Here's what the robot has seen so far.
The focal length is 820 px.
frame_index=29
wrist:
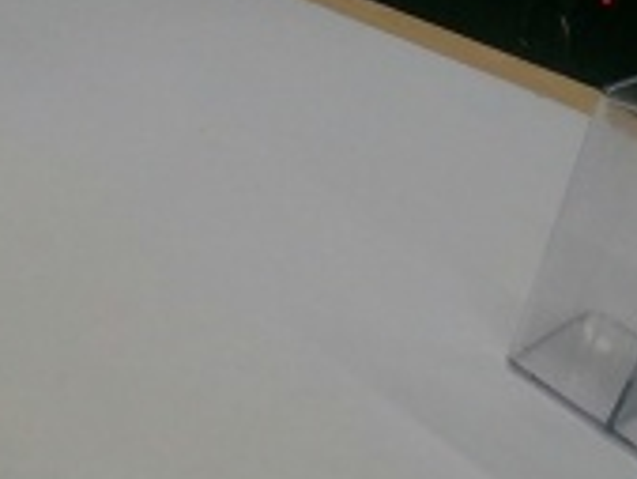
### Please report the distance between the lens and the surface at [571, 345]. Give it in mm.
280 millimeters

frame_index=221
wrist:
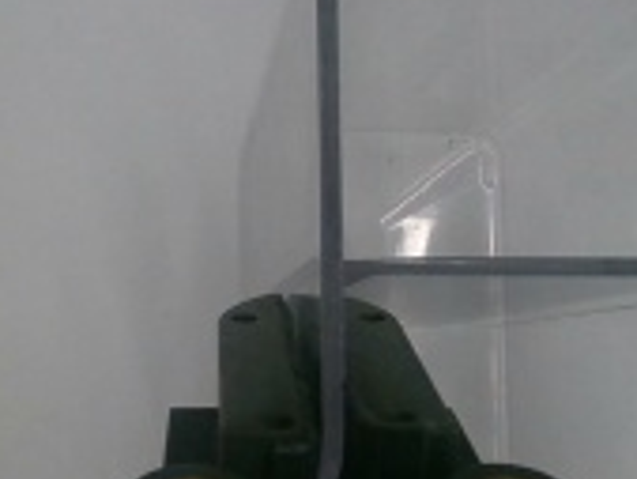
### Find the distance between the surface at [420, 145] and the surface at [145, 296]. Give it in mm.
82 millimeters

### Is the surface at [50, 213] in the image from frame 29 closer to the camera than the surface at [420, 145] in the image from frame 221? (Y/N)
N

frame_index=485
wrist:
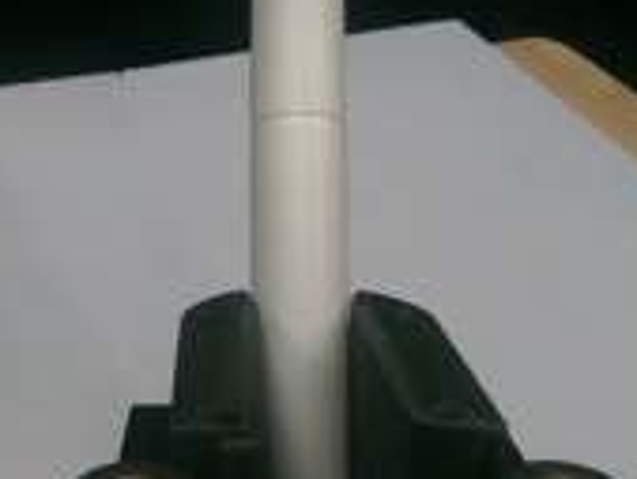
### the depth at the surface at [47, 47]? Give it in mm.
516 millimeters

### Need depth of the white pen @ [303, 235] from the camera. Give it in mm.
91 millimeters

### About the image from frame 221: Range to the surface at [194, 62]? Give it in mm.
229 millimeters

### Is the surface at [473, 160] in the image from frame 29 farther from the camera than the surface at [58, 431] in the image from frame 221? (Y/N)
Y

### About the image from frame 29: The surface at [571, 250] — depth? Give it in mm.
270 millimeters

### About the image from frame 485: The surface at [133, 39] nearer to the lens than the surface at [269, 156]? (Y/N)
N

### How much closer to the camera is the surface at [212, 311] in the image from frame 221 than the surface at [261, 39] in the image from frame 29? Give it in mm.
346 millimeters

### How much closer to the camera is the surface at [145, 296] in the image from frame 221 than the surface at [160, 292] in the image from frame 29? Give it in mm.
98 millimeters

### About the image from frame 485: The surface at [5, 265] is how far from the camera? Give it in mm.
326 millimeters

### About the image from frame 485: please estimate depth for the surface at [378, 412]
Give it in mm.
82 millimeters

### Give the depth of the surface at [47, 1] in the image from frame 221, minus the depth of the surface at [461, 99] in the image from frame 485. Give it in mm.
-297 millimeters

